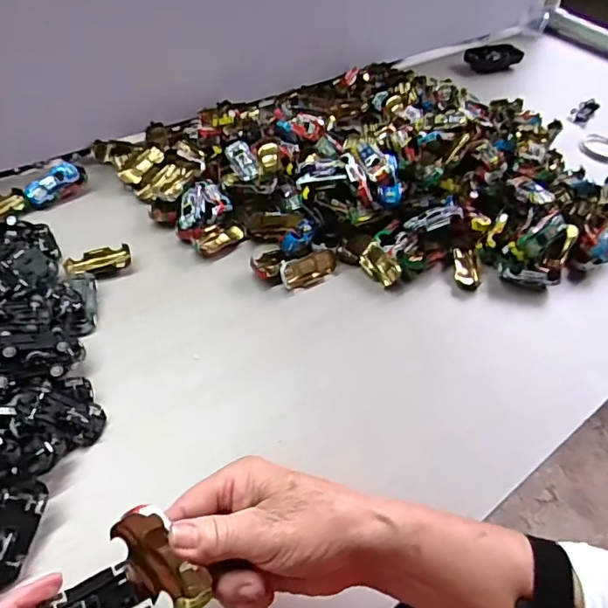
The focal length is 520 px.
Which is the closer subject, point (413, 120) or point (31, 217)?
point (31, 217)

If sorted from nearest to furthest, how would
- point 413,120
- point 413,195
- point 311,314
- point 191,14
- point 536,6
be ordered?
point 311,314
point 413,195
point 413,120
point 191,14
point 536,6

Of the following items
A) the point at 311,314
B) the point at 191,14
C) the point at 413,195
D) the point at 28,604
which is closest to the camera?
the point at 28,604

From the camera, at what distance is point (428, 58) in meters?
0.883

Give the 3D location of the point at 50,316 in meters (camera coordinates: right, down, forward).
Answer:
(-0.217, 0.011, 0.441)

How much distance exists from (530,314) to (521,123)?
32.9 centimetres

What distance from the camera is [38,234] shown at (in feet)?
1.749

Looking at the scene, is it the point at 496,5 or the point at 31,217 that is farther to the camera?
the point at 496,5

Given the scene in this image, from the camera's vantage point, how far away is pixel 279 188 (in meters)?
0.586

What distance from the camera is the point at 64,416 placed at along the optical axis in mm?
389

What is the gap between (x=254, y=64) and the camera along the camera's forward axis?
80.7 cm

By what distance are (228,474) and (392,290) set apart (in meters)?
0.300

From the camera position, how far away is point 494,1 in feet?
3.248

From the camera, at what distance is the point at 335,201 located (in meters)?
0.556

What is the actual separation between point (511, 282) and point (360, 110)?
0.352m

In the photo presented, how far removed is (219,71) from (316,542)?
74.1 cm

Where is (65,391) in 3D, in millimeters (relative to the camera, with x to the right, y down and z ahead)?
(-186, 69, 402)

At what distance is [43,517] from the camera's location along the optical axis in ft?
1.202

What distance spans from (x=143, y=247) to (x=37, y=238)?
10.6cm

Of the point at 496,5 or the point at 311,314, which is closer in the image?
the point at 311,314

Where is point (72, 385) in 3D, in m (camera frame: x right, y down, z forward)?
(-0.186, 0.066, 0.416)

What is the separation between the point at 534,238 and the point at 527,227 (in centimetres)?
2.1

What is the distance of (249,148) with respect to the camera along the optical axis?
1.917ft
